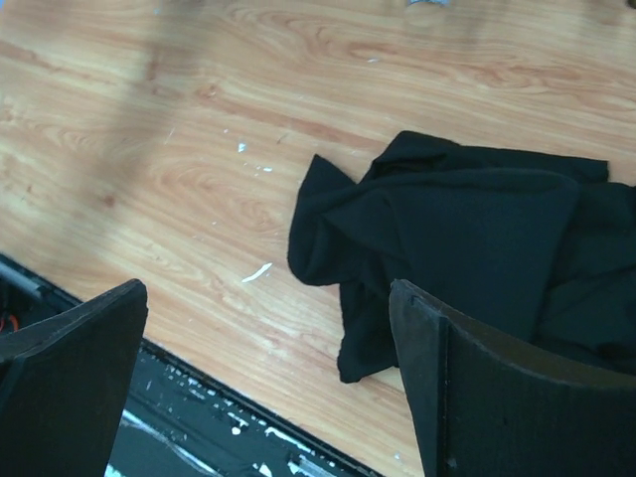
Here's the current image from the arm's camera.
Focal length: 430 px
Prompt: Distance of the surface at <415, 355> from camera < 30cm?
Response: Yes.

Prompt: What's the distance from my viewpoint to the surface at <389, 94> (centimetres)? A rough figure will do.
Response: 42cm.

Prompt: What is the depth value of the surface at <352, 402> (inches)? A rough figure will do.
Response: The camera is 15in from the surface at <352, 402>.

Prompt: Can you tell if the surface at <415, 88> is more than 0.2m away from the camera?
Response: Yes.

